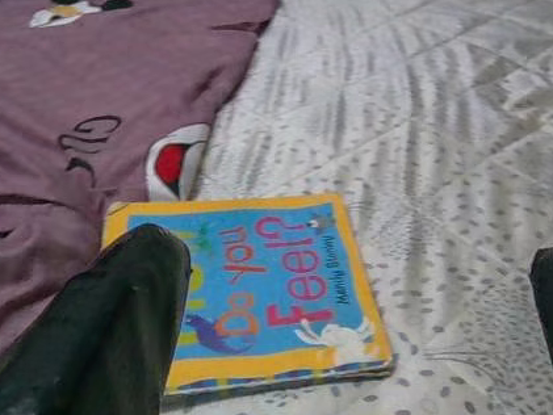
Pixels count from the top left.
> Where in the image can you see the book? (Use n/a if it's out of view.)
(258, 290)
